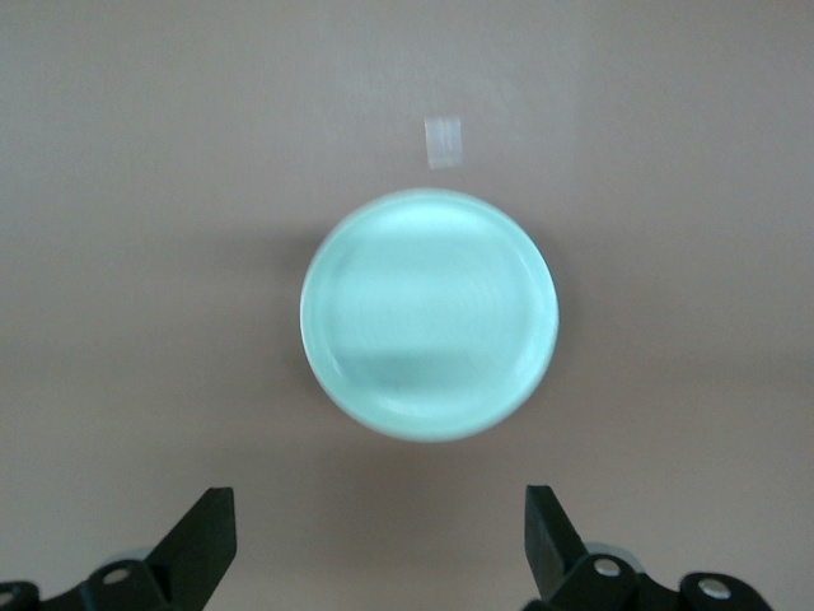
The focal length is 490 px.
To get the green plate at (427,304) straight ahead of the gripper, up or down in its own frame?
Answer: up
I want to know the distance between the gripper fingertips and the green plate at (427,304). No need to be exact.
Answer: 0.22 meters
